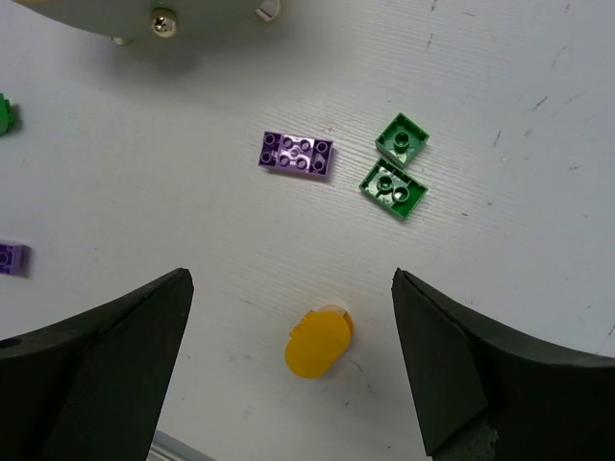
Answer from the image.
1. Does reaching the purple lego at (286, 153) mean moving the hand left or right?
Left.
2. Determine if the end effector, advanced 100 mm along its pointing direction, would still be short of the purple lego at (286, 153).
Yes.
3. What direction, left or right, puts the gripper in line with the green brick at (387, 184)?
Right.
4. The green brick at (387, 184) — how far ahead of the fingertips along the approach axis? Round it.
15 cm.
